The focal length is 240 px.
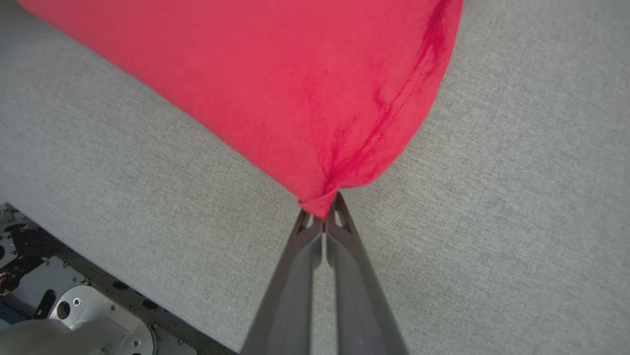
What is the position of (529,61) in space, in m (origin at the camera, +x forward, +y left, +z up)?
(0.155, -0.141, 0.075)

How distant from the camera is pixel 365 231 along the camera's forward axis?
5.54 inches

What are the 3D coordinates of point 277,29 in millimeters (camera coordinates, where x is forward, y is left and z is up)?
(146, 23, 89)

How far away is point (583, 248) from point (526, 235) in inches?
1.46

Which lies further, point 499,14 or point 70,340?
point 499,14

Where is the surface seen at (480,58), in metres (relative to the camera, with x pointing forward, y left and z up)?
(0.154, -0.106, 0.076)

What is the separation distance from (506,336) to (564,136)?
0.127m

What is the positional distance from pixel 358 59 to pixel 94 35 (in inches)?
6.85

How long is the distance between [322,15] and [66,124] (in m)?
0.182

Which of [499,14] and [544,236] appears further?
[499,14]

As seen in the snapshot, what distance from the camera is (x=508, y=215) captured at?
0.141 m

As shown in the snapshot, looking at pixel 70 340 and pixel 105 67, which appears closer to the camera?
pixel 70 340

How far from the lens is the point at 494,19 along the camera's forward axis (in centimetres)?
15.9

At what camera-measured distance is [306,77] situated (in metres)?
0.144

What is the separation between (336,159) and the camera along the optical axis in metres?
0.138

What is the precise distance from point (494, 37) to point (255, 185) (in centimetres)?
18.3

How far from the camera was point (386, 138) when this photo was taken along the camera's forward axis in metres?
0.140

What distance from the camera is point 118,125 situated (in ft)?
0.497

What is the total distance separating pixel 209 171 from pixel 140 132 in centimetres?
5.2

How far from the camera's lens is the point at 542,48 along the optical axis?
0.157 meters

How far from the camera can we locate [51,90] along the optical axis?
0.513 feet
